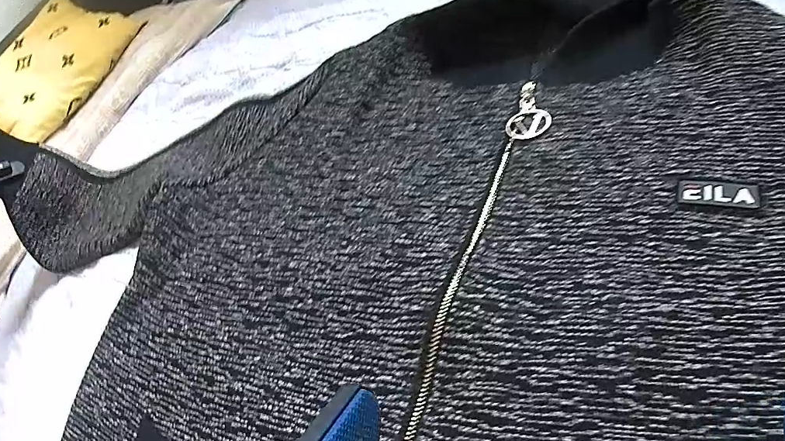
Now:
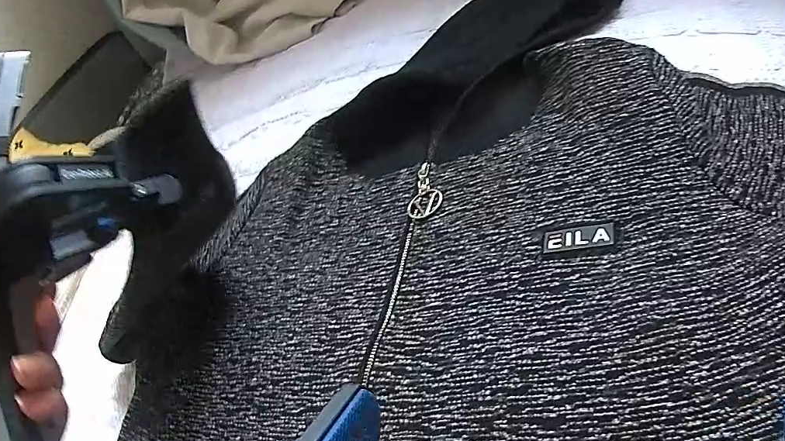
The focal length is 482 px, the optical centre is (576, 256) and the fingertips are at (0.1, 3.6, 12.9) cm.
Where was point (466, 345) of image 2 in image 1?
[581, 289]
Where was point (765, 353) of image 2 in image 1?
out of view
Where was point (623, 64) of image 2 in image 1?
[768, 29]
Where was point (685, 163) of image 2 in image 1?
out of view
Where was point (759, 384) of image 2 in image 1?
out of view
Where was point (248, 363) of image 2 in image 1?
[283, 269]
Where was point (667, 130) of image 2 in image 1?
out of view
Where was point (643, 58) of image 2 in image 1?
out of view
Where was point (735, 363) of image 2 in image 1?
out of view
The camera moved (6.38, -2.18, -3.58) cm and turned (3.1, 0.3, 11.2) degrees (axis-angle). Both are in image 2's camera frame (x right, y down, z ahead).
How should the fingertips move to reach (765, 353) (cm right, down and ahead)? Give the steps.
In image 1: out of view, so can't triangulate
Depth by eye: about 18.7 cm
Right of the camera: about 7.9 cm
Down from the camera: about 4.1 cm
Offset = (right, down, depth) - fingertips = (7.9, 4.1, 18.7) - (0.1, 3.6, 12.9) = (7.8, 0.5, 5.8) cm
Between the fingers? no
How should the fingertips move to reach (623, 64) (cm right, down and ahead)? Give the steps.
In image 1: (768, 29)
Lens distortion: too large to triangulate
Depth by eye: about 32.5 cm
Right of the camera: about 3.3 cm
Down from the camera: about -13.7 cm
Offset = (right, down, depth) - fingertips = (3.3, -13.7, 32.5) - (0.1, 3.6, 12.9) = (3.2, -17.3, 19.6) cm
Between the fingers? no
